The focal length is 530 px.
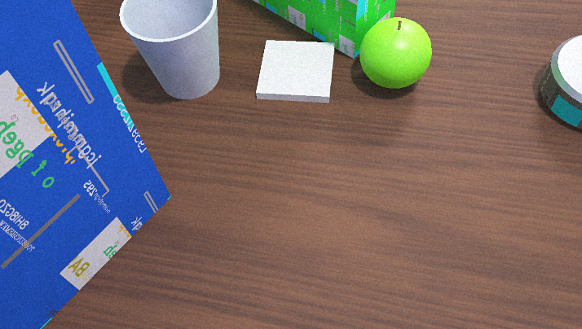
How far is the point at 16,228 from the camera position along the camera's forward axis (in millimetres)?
305

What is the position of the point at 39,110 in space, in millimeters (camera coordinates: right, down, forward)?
(-134, -29, 275)

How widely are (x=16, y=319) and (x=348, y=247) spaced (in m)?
0.237

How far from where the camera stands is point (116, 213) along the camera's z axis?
37.8 cm

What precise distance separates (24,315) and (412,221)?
285mm

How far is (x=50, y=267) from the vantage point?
34.8 cm

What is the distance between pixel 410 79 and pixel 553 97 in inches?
4.58

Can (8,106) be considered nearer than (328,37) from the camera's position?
Yes

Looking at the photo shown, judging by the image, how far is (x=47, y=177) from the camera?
30.5 cm

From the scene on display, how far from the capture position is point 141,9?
0.451 metres

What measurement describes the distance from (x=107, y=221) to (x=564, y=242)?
1.089 feet

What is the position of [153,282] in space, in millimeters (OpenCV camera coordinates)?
(-103, 89, 390)

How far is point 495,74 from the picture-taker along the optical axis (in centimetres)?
47.8

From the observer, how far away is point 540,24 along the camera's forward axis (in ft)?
1.666

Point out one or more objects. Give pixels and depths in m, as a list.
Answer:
- cup [173, 17]: 0.475 m
- tile [296, 71]: 0.482 m

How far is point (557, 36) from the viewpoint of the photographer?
49.8 centimetres
